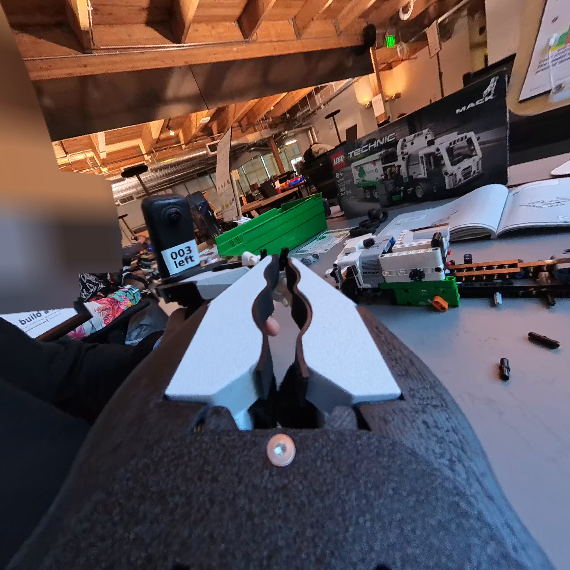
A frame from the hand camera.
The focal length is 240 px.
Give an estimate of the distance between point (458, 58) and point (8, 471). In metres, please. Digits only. 7.453
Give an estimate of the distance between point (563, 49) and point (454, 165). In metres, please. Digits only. 0.185
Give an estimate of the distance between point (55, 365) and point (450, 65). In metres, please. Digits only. 7.372
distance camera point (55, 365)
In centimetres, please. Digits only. 32.2
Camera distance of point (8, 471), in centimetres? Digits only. 18.2
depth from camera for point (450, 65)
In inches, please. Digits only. 190.2
